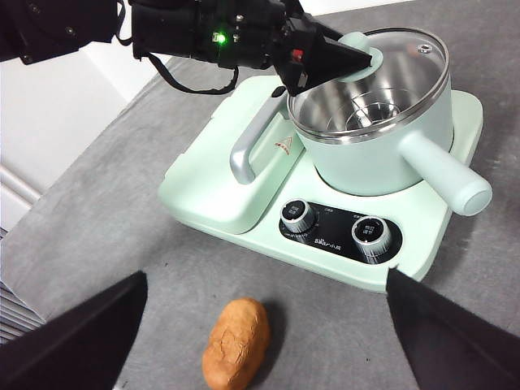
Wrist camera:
> Report the smooth orange-brown oblong potato's offset above or below the gripper's aim line in the gripper frame. No need to be exact.
Down 186 mm.
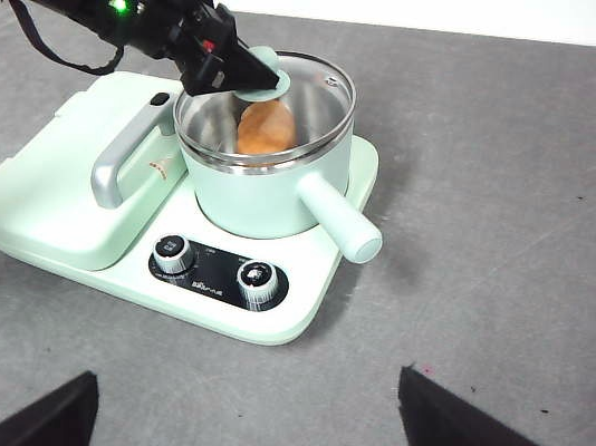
> Report the orange-brown potato's offset above or below the gripper's aim line in the gripper frame. No need to be exact.
Up 29 mm.
